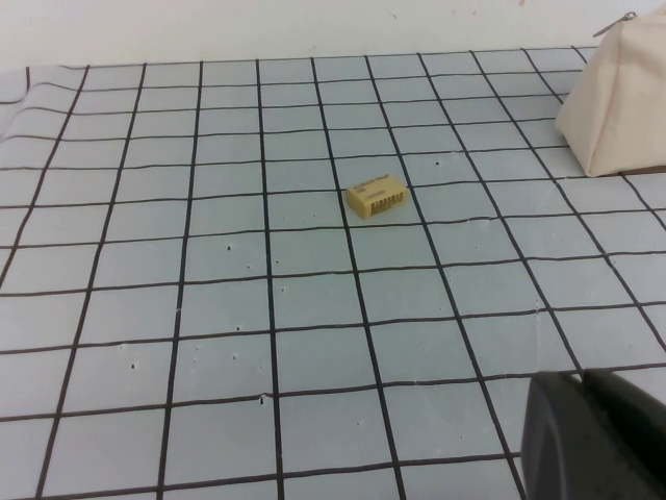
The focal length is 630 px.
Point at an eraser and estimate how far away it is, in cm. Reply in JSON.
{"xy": [382, 193], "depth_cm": 41.2}
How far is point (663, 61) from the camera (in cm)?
39.6
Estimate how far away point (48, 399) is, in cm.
30.1
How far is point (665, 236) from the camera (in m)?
0.399
